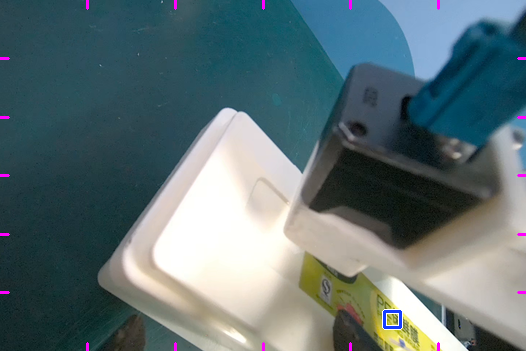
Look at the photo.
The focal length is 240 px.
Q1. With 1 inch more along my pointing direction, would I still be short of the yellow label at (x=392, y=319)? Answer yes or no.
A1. no

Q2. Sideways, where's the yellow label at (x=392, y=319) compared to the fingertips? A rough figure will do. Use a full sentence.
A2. Taken left-right from the claw, the yellow label at (x=392, y=319) is located 3 inches right.

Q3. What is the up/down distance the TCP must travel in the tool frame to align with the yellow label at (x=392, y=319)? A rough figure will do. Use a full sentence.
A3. The gripper's vertical error to the yellow label at (x=392, y=319), expressed in its own frame, is 1 inch down.

